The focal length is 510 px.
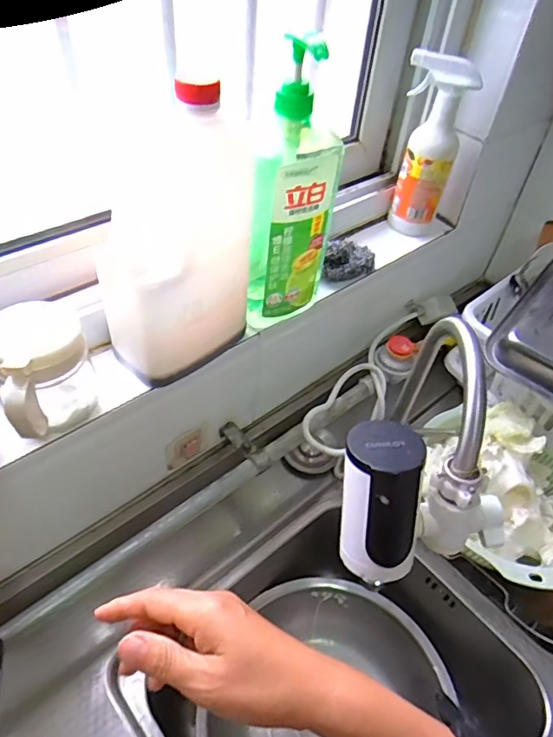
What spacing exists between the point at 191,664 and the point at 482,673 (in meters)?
0.557

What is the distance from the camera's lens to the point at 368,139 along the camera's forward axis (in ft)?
2.730

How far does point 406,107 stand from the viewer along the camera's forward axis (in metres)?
0.818

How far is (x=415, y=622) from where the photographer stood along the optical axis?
0.746 metres

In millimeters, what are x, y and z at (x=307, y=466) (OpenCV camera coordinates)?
(46, 146, 764)

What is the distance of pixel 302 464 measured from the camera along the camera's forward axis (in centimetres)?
76.5

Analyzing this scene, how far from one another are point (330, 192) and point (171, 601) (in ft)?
1.375

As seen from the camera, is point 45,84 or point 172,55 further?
point 172,55

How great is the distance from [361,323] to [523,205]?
1.277 feet

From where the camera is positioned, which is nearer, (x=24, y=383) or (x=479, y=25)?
(x=24, y=383)

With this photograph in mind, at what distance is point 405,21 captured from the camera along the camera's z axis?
0.778 m

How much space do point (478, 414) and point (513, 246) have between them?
0.696m

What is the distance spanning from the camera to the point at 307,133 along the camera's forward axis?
32.76 inches

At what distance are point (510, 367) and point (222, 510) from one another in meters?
0.481

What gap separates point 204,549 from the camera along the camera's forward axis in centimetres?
78.3

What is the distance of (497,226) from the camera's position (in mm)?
988

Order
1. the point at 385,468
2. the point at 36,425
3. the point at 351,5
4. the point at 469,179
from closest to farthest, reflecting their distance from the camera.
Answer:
the point at 385,468 → the point at 36,425 → the point at 351,5 → the point at 469,179

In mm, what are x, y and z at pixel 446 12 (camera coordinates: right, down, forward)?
(242, -505, 730)

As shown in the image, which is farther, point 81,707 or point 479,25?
point 479,25

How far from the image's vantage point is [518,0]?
695mm

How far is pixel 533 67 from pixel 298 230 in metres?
0.642

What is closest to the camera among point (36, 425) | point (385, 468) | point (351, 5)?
point (385, 468)

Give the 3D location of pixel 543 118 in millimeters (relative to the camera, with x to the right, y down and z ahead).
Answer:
(467, -437, 898)
